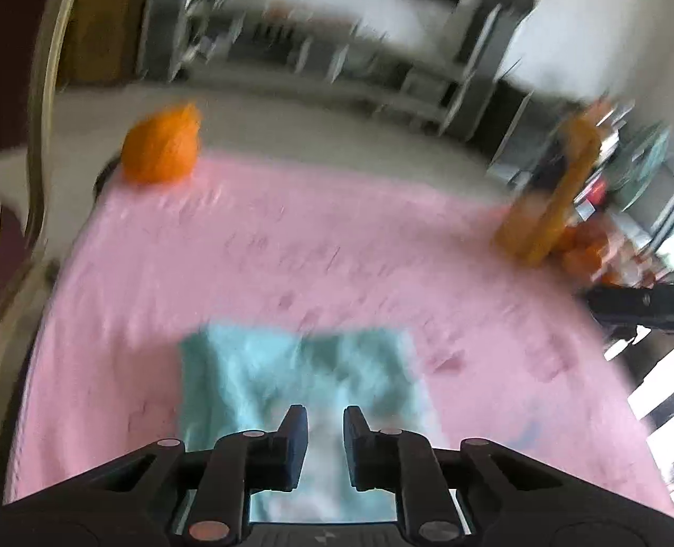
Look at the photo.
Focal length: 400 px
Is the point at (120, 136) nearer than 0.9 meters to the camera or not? No
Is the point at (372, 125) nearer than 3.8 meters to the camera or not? Yes
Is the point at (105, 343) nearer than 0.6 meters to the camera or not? Yes
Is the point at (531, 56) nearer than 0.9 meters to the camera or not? No
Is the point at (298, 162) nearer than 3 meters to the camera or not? Yes
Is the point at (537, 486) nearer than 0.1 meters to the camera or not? Yes
